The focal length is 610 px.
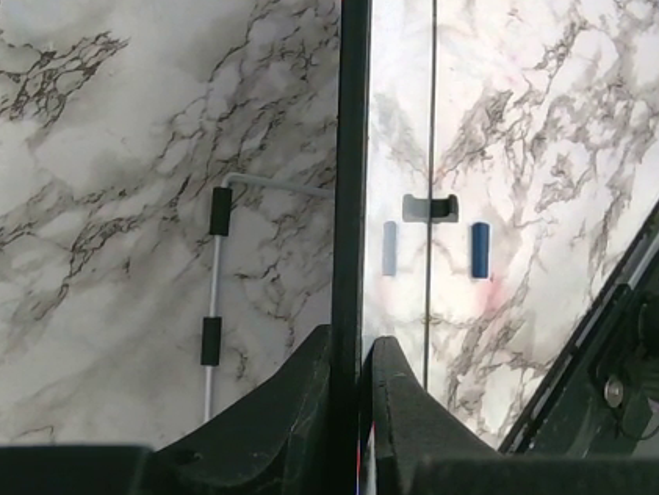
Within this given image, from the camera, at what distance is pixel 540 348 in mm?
503

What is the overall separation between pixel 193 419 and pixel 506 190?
0.985ft

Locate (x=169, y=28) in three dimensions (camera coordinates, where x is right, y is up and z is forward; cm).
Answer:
(-8.4, 11.6, 33.6)

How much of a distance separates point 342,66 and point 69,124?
227 millimetres

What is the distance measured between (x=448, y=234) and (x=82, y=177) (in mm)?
251

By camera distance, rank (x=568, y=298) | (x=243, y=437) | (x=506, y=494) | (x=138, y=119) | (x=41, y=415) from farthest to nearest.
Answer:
(x=568, y=298) → (x=138, y=119) → (x=41, y=415) → (x=243, y=437) → (x=506, y=494)

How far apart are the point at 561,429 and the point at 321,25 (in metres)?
0.377

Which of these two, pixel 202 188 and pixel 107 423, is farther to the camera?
pixel 202 188

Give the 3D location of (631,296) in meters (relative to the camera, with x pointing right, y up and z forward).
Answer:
(0.294, -0.048, 0.573)

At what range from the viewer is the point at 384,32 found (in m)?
0.137

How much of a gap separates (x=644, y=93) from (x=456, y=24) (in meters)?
0.281

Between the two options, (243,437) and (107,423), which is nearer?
(243,437)

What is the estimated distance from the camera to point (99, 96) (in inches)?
12.34

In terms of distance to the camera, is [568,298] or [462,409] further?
[568,298]

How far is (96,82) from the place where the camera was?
1.029ft

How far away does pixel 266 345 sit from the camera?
0.356 m

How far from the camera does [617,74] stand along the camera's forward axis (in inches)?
23.33

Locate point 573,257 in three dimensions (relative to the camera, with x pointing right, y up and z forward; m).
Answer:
(0.220, -0.009, 0.536)

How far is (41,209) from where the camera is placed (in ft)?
0.970

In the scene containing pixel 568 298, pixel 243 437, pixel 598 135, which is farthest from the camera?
pixel 598 135

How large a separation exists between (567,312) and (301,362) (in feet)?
1.514

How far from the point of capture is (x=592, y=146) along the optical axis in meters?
0.561

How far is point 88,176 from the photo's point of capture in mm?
308
